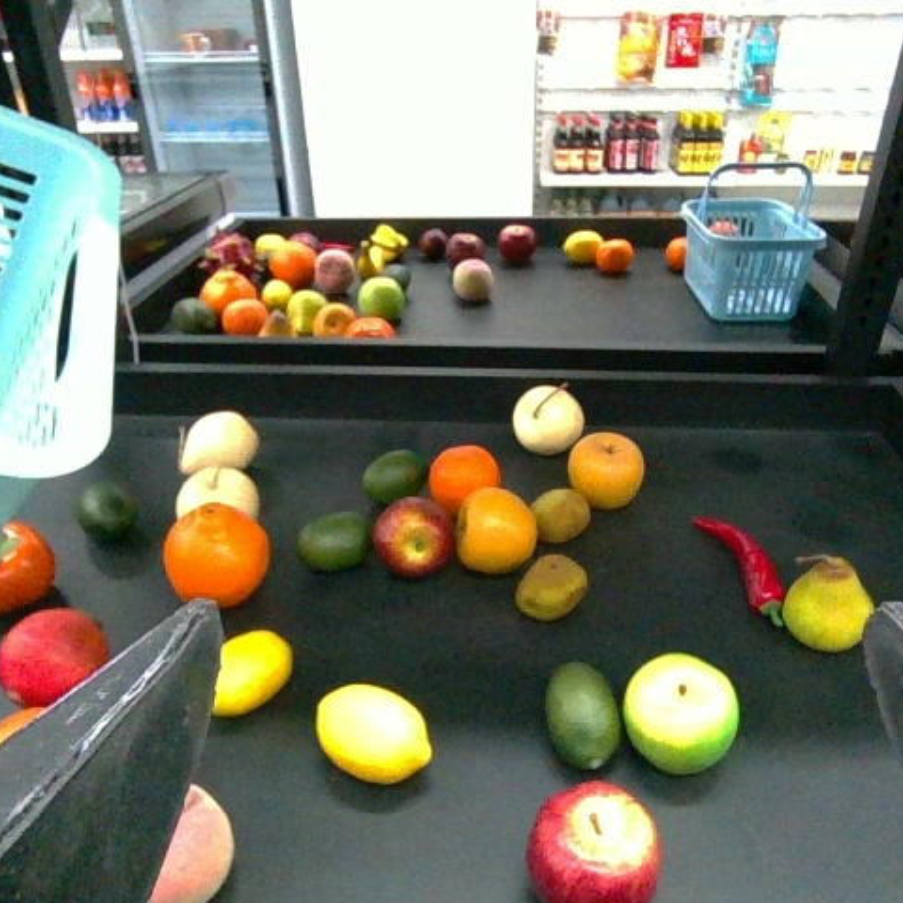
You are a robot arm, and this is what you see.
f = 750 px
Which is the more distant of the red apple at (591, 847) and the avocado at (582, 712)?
avocado

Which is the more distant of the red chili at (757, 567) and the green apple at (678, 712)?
red chili

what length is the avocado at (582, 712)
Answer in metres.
0.084

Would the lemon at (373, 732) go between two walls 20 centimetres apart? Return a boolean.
True

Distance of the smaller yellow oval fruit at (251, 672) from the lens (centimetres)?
60.3

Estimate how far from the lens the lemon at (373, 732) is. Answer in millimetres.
543

